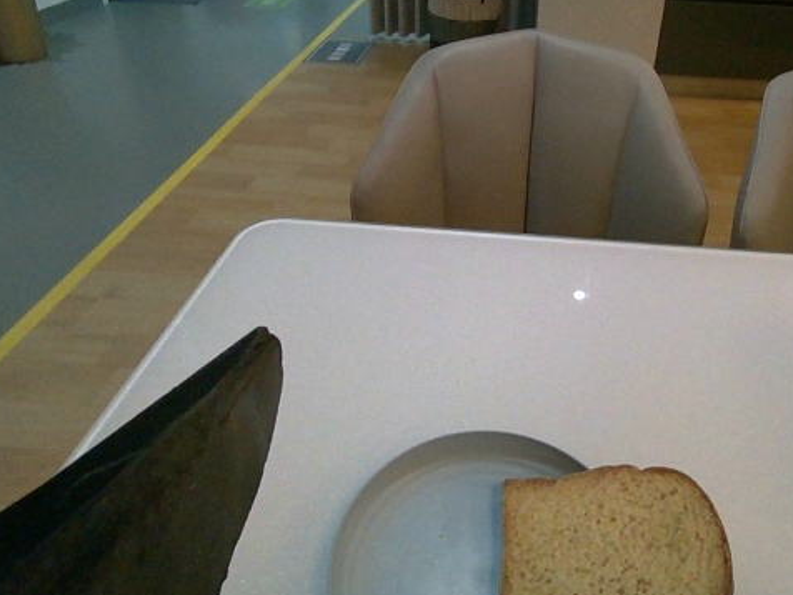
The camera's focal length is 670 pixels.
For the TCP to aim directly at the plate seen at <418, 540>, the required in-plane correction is 5.7 cm to the left and 34.8 cm down.
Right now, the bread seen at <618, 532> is 36.7 cm from the gripper tips.
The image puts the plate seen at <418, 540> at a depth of 45.1 cm.
